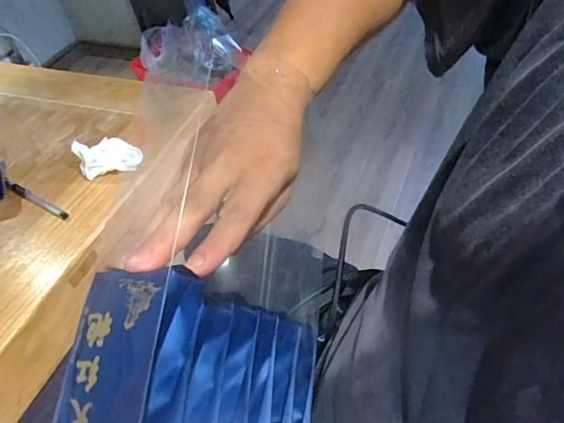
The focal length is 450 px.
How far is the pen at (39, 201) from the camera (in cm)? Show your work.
Edges: (6, 183), (67, 219)
Real span parallel to the image plane ≈ 9.6 cm
Apparent span = sqrt((67 - 6)^2 + (219 - 183)^2) = 71 px
Distance = focal length * real span / apparent span = 450 * 9.6 / 71 = 60.8 cm
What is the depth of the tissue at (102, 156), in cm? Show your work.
Edges: (79, 166), (142, 152)
Real span parallel to the image plane ≈ 9.1 cm
Apparent span = sqrt((142 - 79)^2 + (166 - 152)^2) = 65 px
Distance = focal length * real span / apparent span = 450 * 9.1 / 65 = 63.0 cm
